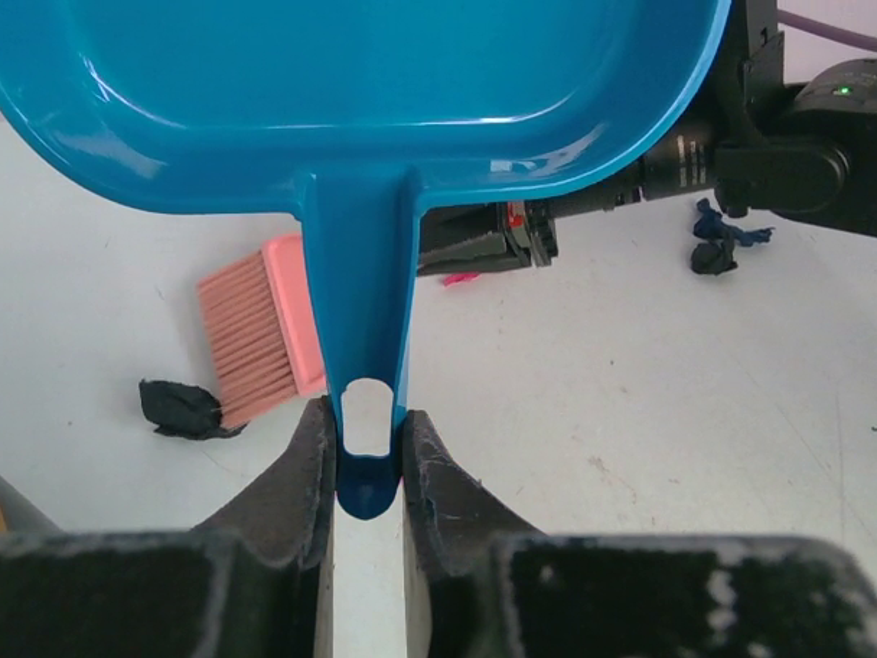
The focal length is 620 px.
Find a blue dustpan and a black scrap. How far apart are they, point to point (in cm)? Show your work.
Blue dustpan: pixel (351, 114), depth ≈ 11.8 cm
Black scrap: pixel (182, 407), depth ≈ 41.2 cm
Gap across the image ≈ 15.4 cm
Depth gap = 41.2 − 11.8 = 29.4 cm
Total distance = √(gap across the image² + depth gap²) = √(15.4² + 29.4²) = 33.2 cm
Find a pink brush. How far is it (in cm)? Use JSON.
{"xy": [254, 299], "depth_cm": 43.8}
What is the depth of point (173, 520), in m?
0.389
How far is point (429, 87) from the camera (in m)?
0.117
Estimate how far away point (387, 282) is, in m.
0.115
